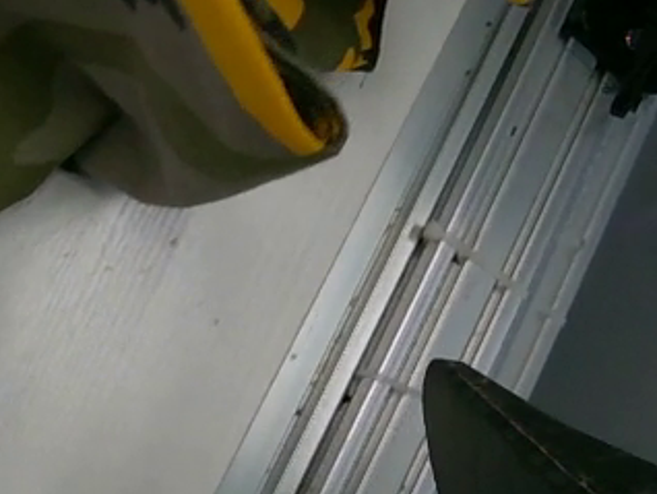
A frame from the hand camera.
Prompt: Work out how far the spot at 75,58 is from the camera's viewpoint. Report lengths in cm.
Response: 24 centimeters

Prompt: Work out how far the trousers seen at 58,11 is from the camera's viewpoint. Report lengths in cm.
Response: 21 centimeters

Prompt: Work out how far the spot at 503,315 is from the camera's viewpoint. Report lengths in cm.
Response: 41 centimeters

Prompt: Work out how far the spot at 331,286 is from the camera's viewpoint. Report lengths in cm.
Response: 36 centimeters

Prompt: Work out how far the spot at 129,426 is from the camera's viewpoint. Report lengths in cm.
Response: 31 centimeters

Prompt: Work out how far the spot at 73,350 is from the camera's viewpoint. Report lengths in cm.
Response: 30 centimeters

